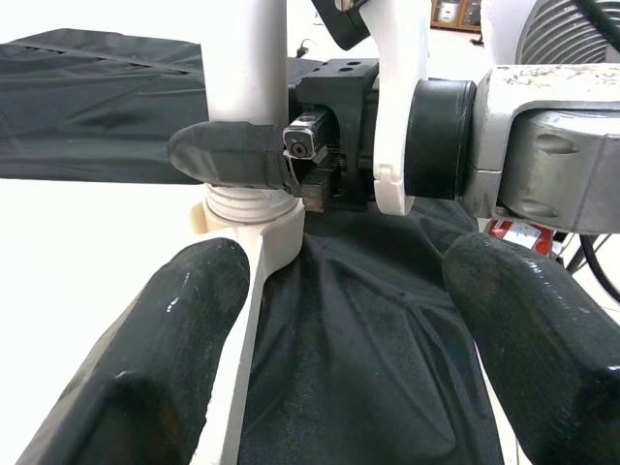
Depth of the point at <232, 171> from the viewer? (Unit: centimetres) around 16.2 centimetres
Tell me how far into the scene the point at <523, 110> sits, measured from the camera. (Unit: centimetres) around 11.6 centimetres
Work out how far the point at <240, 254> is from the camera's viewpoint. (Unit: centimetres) around 9.8 centimetres
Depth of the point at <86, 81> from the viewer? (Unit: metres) around 0.434 metres
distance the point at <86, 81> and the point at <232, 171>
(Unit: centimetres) around 37.9 centimetres
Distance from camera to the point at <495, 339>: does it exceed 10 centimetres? no
